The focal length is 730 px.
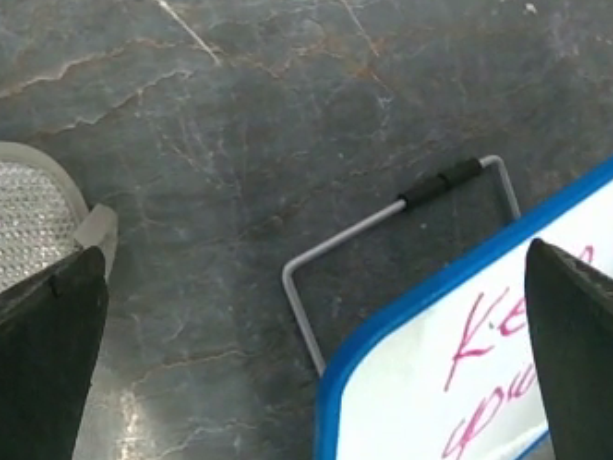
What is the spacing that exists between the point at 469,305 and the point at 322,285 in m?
0.14

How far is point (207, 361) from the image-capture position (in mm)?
322

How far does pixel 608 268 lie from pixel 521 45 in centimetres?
18.0

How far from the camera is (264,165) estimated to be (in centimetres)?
33.5

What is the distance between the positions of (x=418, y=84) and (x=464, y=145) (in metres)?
0.04

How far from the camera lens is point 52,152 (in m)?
0.29

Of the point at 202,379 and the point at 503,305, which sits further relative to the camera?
the point at 202,379

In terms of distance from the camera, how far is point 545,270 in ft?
0.46

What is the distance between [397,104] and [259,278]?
0.388ft

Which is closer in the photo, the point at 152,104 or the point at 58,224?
the point at 58,224

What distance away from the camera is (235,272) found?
32.8cm

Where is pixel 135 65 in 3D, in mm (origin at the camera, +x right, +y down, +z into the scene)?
(-72, -70, 303)

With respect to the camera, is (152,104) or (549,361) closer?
(549,361)

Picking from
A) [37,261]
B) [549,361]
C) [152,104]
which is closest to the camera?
[549,361]

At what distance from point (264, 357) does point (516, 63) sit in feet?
0.74

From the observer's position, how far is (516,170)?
0.42 metres

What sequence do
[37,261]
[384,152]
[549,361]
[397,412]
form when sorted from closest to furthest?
[549,361], [397,412], [37,261], [384,152]

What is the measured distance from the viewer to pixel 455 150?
0.39 meters

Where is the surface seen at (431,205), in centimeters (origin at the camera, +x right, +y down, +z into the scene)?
(6.7, -1.3, 38.6)

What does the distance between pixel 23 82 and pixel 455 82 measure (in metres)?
0.23

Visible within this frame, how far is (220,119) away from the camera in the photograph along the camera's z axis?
323 millimetres

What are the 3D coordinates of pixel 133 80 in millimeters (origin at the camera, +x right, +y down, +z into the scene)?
(-73, -63, 302)

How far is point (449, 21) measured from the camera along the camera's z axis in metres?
0.39
